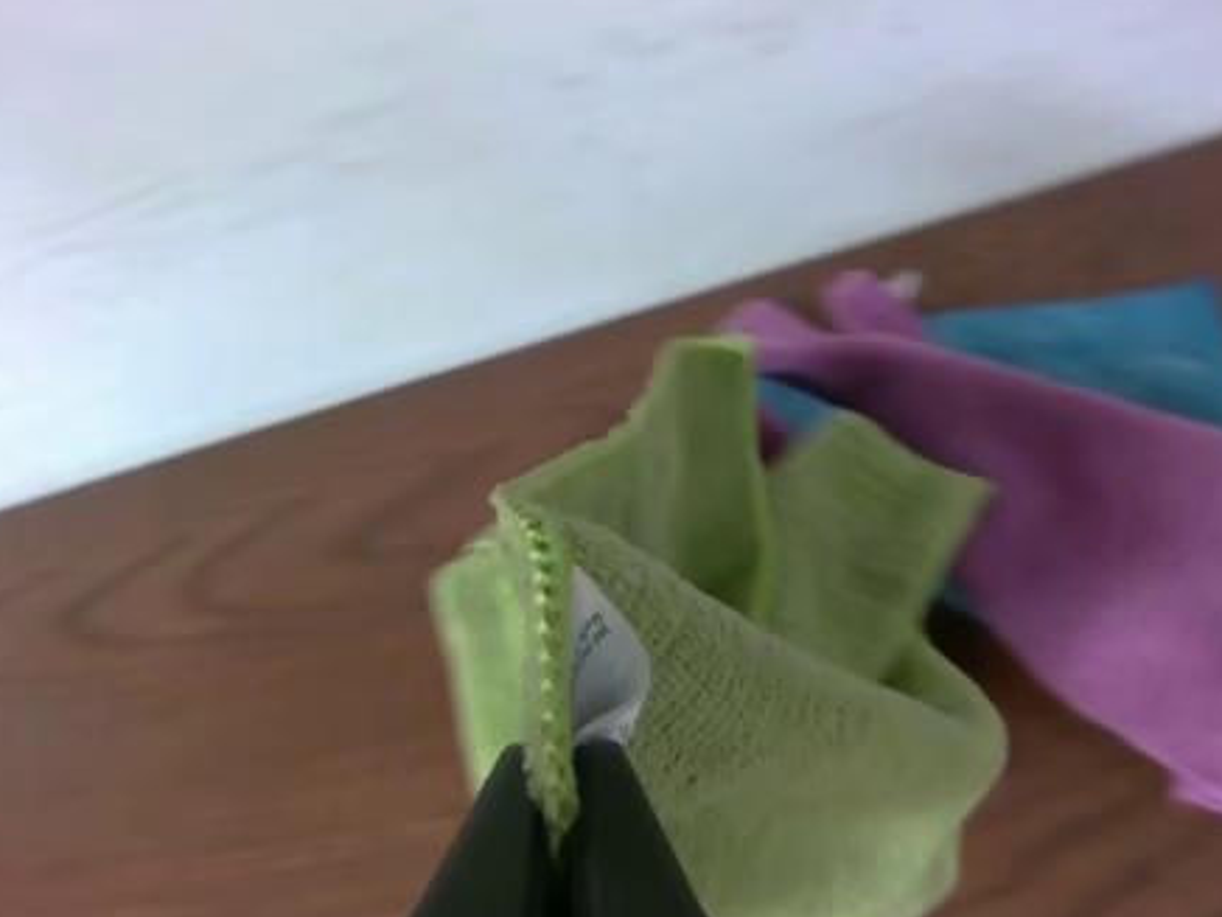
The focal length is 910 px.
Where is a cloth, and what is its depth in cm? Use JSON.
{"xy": [1119, 573], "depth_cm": 31.8}
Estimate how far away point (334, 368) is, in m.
0.568
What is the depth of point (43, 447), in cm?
62.1
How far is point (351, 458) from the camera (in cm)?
54.9
